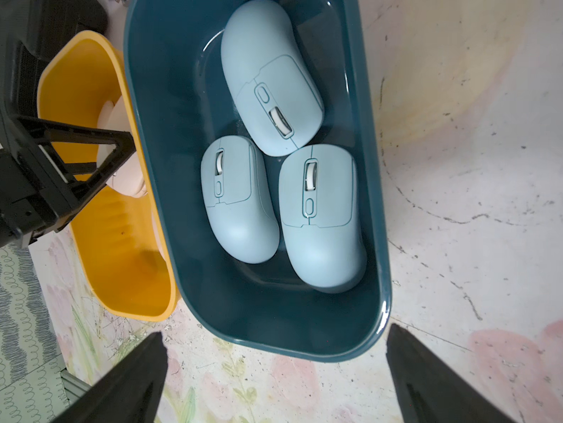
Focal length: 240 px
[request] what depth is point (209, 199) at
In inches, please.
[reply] Approximately 7.9 in.
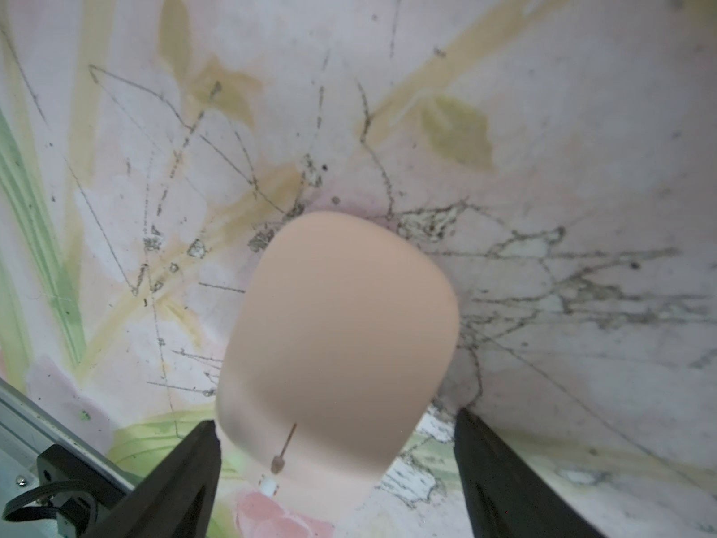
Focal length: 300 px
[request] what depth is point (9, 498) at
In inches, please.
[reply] Approximately 9.3 in.
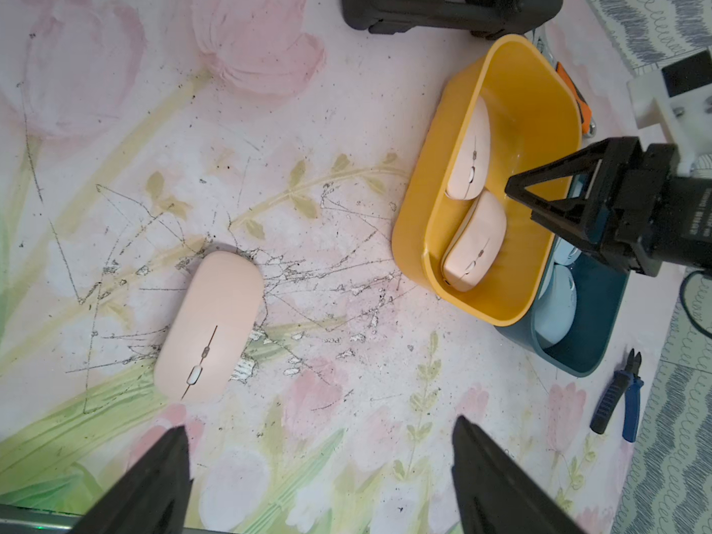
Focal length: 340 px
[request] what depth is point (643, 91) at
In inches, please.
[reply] Approximately 11.0 in.
